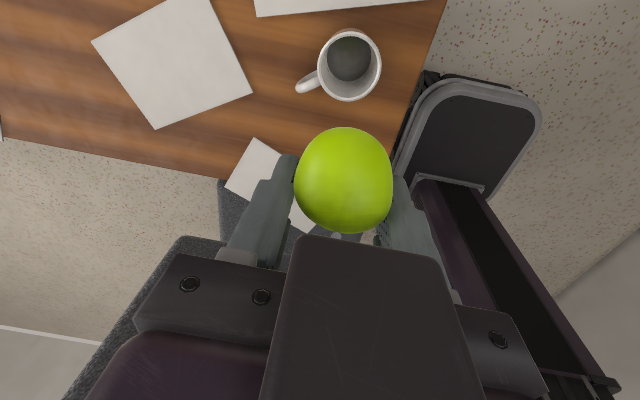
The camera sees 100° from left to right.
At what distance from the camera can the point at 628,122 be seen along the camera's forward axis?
41.99 inches

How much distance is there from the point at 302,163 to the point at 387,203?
41mm

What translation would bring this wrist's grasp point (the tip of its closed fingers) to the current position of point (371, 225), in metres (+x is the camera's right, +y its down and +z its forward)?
(0.012, 0.020, -0.039)

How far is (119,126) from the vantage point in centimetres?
43.4

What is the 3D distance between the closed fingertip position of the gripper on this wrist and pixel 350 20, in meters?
0.266

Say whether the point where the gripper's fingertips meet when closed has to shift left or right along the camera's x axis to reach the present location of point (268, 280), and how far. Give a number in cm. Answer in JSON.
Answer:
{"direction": "left", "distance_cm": 2.4}

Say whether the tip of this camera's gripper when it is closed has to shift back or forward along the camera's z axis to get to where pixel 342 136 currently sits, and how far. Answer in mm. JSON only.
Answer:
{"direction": "back", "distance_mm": 44}

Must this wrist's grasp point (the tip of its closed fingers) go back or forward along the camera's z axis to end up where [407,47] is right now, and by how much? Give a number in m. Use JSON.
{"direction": "forward", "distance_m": 0.178}

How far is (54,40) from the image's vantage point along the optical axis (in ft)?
1.199

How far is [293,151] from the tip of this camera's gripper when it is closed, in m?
0.290

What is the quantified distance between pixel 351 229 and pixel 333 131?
1.70 inches

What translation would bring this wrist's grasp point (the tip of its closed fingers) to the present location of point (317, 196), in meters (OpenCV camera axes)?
(-0.012, 0.007, -0.046)

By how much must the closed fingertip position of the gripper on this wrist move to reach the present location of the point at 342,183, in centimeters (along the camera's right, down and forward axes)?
(-0.2, 0.2, -4.9)

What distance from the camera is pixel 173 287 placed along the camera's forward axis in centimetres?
6.5

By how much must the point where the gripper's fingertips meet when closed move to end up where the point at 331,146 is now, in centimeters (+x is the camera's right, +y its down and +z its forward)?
(-0.6, -1.3, -4.6)

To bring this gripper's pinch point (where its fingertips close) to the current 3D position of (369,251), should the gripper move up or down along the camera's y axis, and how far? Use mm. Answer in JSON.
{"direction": "down", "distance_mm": 19}

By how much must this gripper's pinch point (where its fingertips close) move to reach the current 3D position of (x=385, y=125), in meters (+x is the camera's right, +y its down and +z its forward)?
(0.085, -0.101, 0.238)

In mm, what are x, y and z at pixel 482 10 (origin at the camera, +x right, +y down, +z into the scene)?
(542, -631, 899)

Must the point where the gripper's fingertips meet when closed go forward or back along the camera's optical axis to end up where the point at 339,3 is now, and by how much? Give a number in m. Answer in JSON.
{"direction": "forward", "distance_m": 0.155}

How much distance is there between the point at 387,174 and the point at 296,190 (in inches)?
1.58
